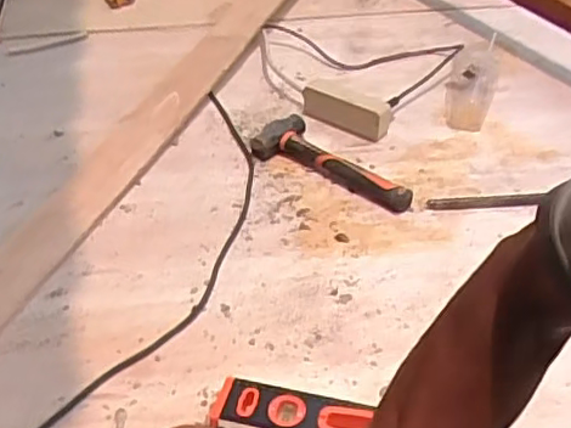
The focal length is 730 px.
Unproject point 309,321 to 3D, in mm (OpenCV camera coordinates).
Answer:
(30, 136, 926)

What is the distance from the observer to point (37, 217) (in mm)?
1045

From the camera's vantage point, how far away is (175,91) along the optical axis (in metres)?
1.210

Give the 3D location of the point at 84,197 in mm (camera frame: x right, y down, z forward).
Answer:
(-290, -24, 1073)

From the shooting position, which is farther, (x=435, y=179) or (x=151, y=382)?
(x=435, y=179)

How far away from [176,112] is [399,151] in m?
0.369

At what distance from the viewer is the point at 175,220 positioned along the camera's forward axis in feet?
3.446

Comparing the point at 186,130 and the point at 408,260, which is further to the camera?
the point at 186,130

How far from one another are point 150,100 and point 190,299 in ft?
1.388

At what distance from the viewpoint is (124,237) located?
1022 millimetres

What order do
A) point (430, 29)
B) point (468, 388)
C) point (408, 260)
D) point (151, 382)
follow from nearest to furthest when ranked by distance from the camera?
1. point (468, 388)
2. point (151, 382)
3. point (408, 260)
4. point (430, 29)

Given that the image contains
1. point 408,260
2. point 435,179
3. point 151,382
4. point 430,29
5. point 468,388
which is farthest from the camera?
point 430,29

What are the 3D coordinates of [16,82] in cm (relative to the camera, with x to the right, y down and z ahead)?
(-45.6, -22.3, 126.3)

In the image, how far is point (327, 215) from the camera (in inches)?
42.54

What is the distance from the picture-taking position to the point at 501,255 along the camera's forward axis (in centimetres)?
50.3

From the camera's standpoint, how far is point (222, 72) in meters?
1.276

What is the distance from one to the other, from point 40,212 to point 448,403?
74.9cm

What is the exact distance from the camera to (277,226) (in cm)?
105.0

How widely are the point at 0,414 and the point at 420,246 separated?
577 millimetres

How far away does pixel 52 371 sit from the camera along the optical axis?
858 mm

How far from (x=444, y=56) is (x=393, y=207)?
45.0 centimetres

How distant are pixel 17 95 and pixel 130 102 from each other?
184 mm

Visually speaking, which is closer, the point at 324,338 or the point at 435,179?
the point at 324,338
